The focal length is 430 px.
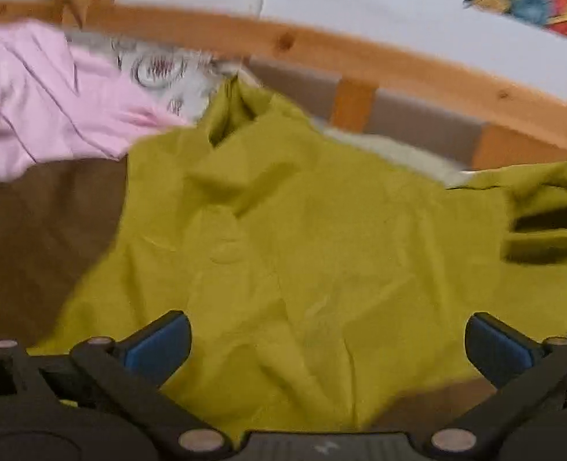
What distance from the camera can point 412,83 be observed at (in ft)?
1.498

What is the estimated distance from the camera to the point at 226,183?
1.002ft

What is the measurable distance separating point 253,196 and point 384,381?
16.0 centimetres

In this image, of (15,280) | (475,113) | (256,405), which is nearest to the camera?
(256,405)

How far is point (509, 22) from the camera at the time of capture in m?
0.438

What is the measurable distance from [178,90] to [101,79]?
9.8 cm

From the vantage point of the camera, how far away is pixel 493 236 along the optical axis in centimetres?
25.0

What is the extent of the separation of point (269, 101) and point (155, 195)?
125 mm

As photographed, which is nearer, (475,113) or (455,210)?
(455,210)

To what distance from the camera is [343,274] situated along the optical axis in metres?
0.235

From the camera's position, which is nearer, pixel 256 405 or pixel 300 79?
pixel 256 405

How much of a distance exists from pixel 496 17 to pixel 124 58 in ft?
1.541

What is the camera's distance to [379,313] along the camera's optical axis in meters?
0.211

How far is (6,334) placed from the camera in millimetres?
186

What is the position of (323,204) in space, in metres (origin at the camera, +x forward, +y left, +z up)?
(0.287, -0.027, 0.017)

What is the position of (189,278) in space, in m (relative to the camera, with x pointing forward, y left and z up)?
(0.229, 0.051, -0.026)

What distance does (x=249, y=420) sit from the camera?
0.536ft

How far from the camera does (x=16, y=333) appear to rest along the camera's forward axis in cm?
19.0

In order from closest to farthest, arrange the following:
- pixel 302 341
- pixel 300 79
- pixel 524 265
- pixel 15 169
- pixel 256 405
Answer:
pixel 256 405 < pixel 302 341 < pixel 524 265 < pixel 15 169 < pixel 300 79

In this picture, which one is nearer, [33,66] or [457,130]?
[33,66]

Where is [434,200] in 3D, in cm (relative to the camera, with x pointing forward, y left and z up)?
(27.0, -9.8, 1.9)

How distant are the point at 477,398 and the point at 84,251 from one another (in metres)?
0.258

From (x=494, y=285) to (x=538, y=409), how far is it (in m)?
0.200
